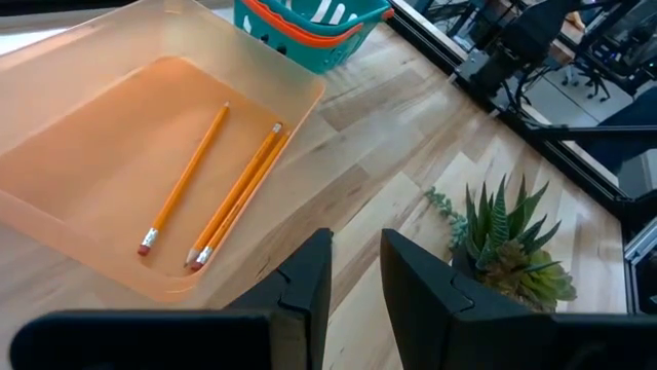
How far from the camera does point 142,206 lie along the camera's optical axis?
0.867 ft

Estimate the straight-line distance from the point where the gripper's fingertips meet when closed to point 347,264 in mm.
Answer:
214

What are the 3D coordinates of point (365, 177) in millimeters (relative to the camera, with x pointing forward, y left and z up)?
(394, -42, 12)

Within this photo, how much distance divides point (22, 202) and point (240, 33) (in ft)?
0.81

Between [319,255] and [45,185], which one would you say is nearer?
[319,255]

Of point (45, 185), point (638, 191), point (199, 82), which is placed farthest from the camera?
point (638, 191)

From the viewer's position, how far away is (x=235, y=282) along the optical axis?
0.26 meters

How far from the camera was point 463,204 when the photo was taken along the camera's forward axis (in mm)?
442

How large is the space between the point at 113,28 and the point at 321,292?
0.32m

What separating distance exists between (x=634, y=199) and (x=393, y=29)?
55.8 centimetres

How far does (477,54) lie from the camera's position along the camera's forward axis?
27.96 inches

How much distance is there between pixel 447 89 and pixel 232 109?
432 millimetres

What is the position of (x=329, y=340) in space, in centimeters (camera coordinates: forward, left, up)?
(27.0, 0.1, -12.4)

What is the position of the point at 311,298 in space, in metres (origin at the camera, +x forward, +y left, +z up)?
(0.067, 0.004, -0.022)

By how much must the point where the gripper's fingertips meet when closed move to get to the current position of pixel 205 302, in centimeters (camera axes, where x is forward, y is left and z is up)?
(13.5, 10.2, -6.6)

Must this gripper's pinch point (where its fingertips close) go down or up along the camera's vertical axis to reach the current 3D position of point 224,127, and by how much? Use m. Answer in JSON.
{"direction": "up", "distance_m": 0.081}

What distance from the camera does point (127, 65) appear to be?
1.057 feet

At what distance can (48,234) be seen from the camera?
0.665 feet

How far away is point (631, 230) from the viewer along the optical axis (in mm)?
589

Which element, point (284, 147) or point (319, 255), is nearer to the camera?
point (319, 255)

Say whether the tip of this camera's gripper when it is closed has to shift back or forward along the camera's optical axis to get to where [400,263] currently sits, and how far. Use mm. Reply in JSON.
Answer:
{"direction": "back", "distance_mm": 28}

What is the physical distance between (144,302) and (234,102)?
22.8cm

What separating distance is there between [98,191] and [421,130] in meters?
0.42

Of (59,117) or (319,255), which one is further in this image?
(59,117)

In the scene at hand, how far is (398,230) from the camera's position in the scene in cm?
36.8

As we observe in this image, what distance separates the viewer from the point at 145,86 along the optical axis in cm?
33.2

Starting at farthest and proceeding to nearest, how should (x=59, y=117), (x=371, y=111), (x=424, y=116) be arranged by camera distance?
1. (x=424, y=116)
2. (x=371, y=111)
3. (x=59, y=117)
